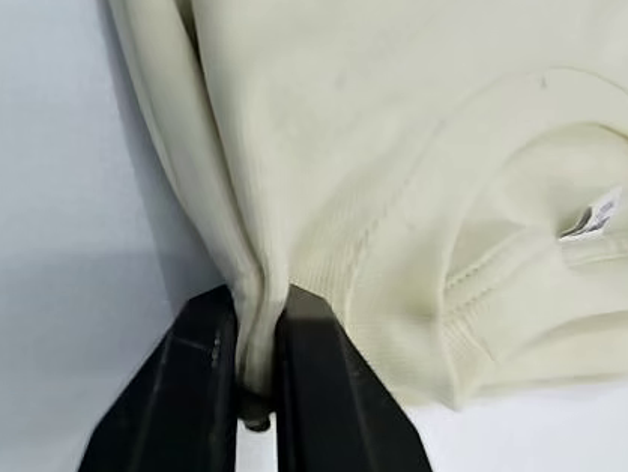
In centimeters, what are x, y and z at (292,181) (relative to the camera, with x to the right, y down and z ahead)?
(-0.5, -1.1, 9.2)

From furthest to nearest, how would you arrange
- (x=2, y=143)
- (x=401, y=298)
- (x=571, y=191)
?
(x=571, y=191)
(x=401, y=298)
(x=2, y=143)

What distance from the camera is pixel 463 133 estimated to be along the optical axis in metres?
0.121

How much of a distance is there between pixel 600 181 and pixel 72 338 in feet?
0.489

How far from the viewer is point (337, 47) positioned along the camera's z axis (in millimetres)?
102

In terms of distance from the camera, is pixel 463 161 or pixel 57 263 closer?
pixel 57 263

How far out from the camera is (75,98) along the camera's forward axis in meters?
0.084

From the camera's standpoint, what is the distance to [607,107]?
147 mm

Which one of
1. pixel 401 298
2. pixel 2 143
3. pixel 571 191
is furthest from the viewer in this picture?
pixel 571 191

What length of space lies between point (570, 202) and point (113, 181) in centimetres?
12.4

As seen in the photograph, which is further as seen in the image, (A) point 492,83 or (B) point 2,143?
(A) point 492,83

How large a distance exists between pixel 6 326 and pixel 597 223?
0.155 metres

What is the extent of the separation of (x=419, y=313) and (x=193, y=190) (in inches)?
2.36

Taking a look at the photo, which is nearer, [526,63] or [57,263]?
[57,263]

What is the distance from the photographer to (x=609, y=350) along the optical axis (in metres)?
0.148

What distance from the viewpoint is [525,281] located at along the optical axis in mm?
127

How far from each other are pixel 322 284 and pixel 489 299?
4.9cm

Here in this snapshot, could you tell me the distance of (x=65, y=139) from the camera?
83 millimetres

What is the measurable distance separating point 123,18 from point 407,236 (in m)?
0.073

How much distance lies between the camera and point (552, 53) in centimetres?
14.1

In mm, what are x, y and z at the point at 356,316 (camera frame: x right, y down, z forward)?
(9, 18, 101)

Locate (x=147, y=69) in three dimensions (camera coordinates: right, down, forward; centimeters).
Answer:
(-3.0, -3.0, 8.2)

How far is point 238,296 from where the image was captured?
76 millimetres
